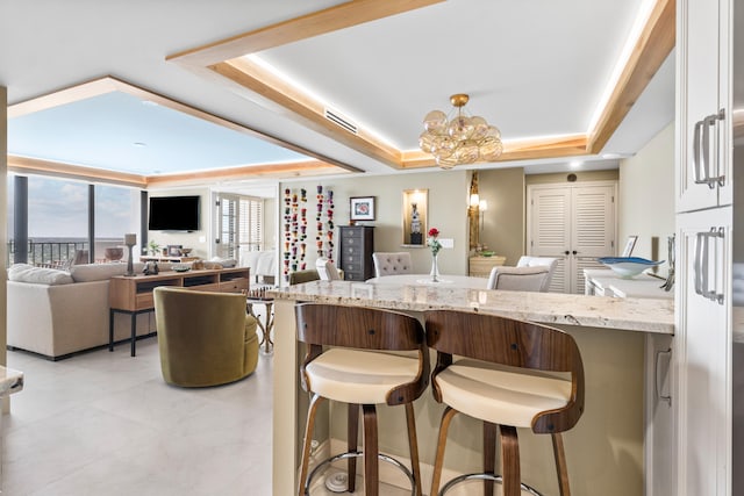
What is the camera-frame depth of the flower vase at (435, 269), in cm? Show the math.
Opposite edges: (433, 254), (435, 282)
True size across the line of sight ~ 29.0 cm
Size in the image = sqrt((435 - 433)**2 + (282 - 254)**2) = 28 px
Focal length ~ 380 px
Distance = focal length * true size / size in the image = 380 * 29.0 / 28 = 393.6 cm
